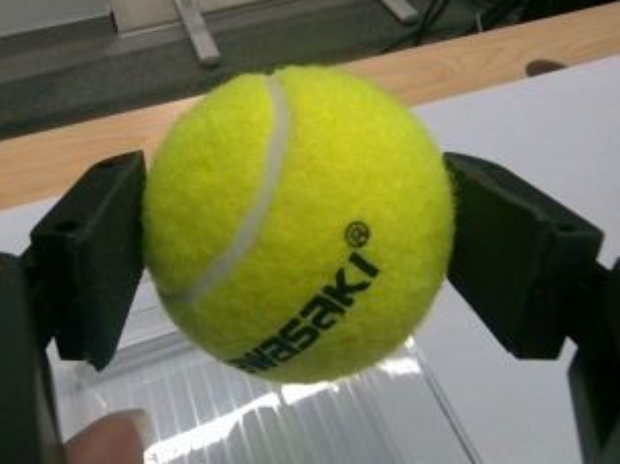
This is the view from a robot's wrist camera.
width of the ball = 66 millimeters.
